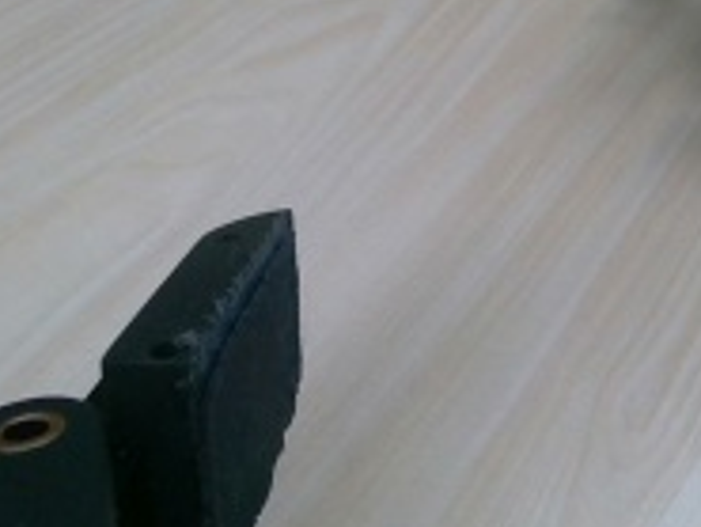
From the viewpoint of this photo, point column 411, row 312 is 26.6 cm away.
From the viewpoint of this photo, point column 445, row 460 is 24.2 cm away.
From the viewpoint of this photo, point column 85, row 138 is 28.5 cm away.
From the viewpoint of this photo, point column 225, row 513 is 7.7 cm away.
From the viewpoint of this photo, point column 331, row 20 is 33.0 cm away.
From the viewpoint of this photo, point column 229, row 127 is 29.5 cm away.
